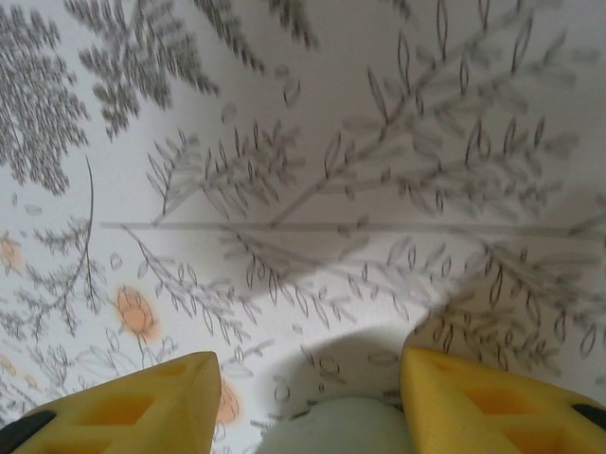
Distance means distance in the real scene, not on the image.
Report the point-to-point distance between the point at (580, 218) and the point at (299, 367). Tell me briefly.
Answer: Approximately 7.9 centimeters.
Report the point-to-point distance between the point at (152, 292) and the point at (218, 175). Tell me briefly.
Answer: Approximately 5.4 centimeters.
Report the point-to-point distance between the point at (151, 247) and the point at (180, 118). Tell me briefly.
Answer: Approximately 4.3 centimeters.
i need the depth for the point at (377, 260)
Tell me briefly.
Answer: 8.5 centimeters or so.
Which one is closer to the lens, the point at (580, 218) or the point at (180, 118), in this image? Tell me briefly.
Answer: Looks like the point at (580, 218).
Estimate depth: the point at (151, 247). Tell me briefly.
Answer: Roughly 11.4 centimeters.
